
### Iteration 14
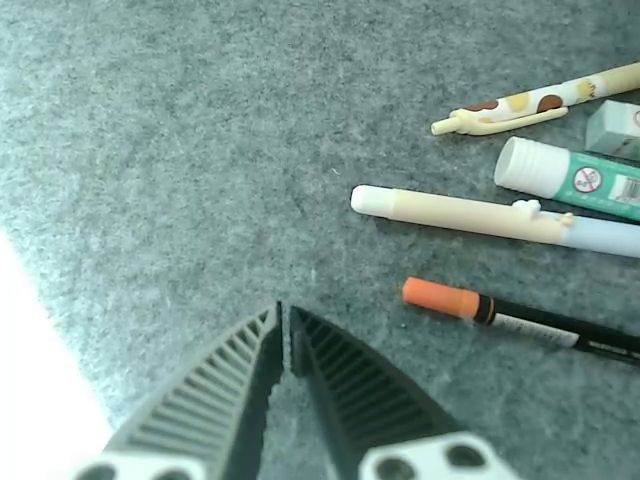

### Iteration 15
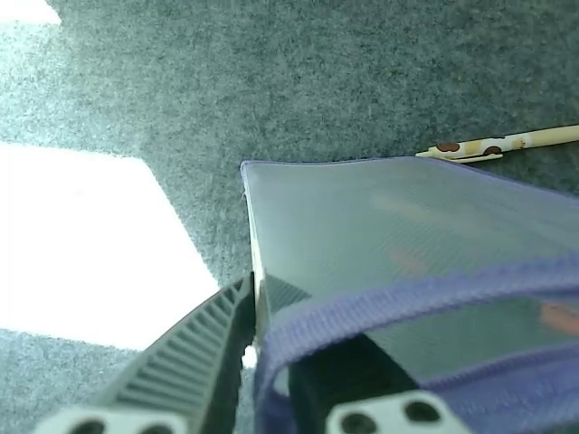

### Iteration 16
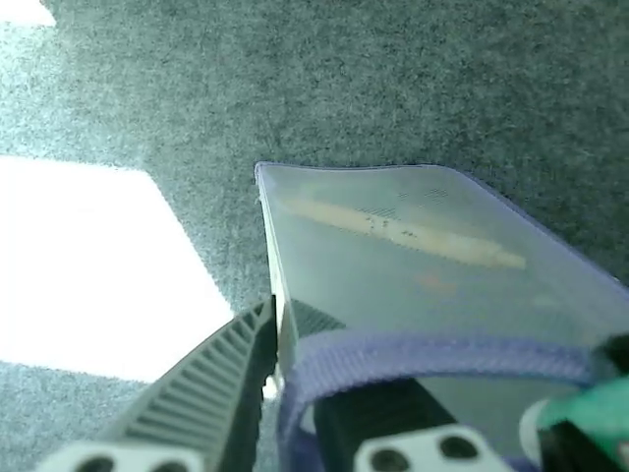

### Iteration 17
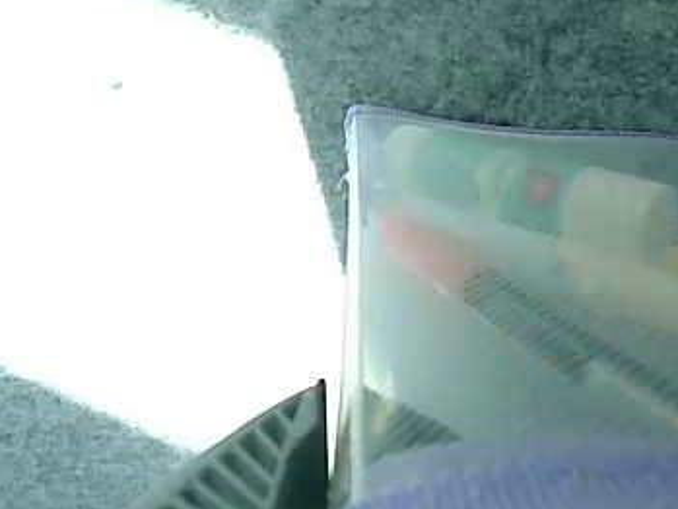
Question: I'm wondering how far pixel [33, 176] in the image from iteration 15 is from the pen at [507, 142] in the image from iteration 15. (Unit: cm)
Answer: 33.5

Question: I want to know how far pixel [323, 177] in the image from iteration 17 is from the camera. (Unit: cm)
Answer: 28.8

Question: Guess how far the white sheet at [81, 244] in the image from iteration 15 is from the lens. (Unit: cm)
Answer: 29.0

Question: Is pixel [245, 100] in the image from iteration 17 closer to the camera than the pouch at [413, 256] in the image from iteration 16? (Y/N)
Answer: N

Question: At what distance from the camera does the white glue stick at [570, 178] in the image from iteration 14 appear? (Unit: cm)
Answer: 17.0

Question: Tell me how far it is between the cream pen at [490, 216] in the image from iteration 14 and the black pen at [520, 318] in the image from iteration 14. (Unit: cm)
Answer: 3.9

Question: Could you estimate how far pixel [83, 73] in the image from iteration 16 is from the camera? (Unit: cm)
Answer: 30.4

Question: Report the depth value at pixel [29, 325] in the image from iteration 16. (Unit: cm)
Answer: 28.5

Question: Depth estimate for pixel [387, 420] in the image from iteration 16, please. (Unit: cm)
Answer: 8.6

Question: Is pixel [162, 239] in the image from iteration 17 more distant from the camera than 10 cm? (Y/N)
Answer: Y

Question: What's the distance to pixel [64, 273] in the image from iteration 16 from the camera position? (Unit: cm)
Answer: 28.8

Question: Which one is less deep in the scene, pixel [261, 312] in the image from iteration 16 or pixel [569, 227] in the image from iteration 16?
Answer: pixel [261, 312] in the image from iteration 16

